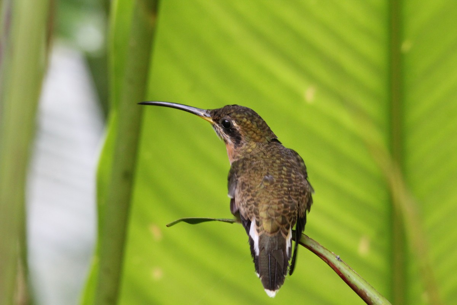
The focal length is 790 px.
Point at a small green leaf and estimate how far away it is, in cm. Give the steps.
Location: (200, 220)
Edges: (166, 224), (235, 220)
Size in the image = √((235 - 166)² + (224 - 220)²) = 69 px
Actual size ≈ 2.8 cm
Depth = focal length · actual size / size in the image = 790 · 2.8 / 69 = 32.1 cm
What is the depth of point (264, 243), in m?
0.386
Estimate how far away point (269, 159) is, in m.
0.439
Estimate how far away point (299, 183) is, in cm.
43.5
